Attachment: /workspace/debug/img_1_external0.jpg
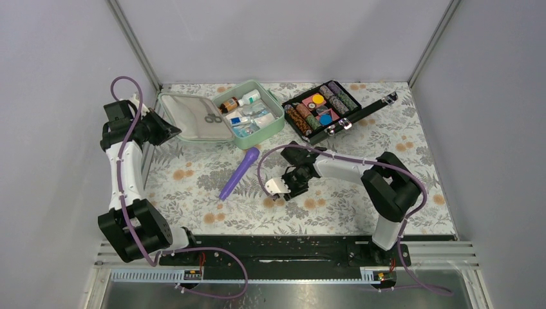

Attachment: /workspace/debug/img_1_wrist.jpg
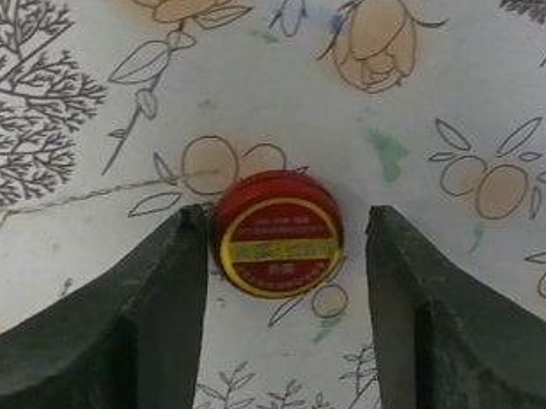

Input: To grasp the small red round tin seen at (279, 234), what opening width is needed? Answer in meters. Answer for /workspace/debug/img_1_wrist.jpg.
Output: Around 0.024 meters
